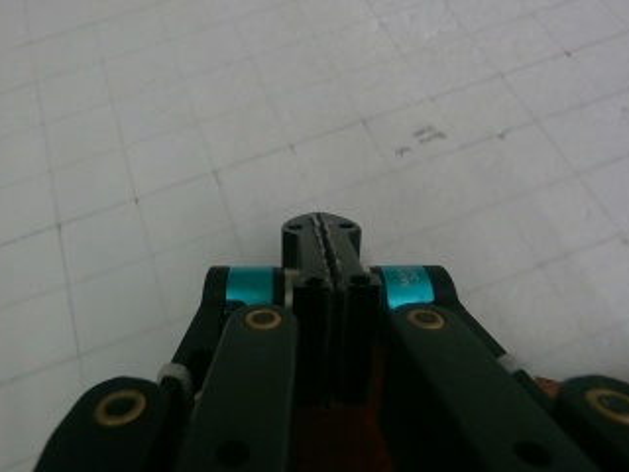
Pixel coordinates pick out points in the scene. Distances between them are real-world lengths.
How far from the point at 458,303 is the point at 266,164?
70mm

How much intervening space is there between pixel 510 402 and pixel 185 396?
1.75 inches

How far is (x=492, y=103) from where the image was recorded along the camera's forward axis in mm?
136

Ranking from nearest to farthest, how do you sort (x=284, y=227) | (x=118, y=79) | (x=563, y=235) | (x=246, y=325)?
(x=246, y=325), (x=284, y=227), (x=563, y=235), (x=118, y=79)

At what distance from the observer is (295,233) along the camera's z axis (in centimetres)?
9.2

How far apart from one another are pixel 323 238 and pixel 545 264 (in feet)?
0.20

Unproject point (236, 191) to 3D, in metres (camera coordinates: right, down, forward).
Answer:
(-0.023, -0.013, 0.122)

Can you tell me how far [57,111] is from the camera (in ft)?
0.44

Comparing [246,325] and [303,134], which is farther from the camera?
[303,134]

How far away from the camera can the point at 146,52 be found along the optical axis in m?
0.14

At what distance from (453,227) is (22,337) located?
0.387ft

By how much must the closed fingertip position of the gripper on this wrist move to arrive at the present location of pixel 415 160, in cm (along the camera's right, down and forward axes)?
(3.1, -2.8, 1.5)

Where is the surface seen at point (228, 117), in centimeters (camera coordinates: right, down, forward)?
(-2.7, -3.8, 13.3)

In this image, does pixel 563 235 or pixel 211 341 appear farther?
pixel 563 235

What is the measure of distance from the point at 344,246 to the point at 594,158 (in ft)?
0.28

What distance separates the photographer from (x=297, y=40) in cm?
14.6

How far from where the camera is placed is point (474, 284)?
113 millimetres

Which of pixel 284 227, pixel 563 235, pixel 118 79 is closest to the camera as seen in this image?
pixel 284 227

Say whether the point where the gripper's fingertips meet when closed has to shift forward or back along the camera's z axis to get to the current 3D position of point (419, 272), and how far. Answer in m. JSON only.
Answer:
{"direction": "back", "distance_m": 0.028}

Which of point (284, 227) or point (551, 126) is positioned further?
point (551, 126)

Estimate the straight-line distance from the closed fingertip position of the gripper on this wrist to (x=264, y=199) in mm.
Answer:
23

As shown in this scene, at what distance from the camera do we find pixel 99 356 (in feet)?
0.34

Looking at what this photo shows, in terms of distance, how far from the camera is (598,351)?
107mm

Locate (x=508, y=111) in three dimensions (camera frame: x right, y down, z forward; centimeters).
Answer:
(5.8, -3.8, 13.5)

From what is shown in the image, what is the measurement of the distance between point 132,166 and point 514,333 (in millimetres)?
114

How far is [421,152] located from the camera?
0.13 meters

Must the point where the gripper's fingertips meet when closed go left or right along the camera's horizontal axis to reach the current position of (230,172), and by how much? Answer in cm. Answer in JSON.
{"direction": "left", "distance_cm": 2.3}
